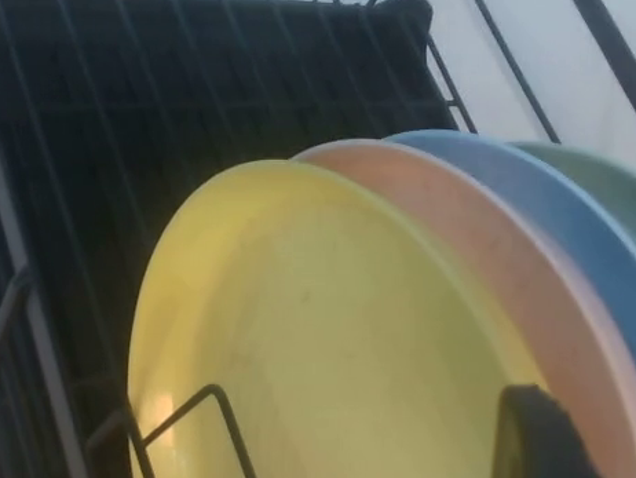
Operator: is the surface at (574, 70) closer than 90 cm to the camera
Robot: Yes
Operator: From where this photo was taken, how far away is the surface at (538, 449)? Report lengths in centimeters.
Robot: About 9.2 cm from the camera.
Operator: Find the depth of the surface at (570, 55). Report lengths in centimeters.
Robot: It's about 51.3 cm away.
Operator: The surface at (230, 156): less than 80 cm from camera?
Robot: Yes
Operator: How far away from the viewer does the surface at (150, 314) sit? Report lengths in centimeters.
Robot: I'd estimate 27.2 cm.
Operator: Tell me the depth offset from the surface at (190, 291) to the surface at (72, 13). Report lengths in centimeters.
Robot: Around 12.9 cm deeper.
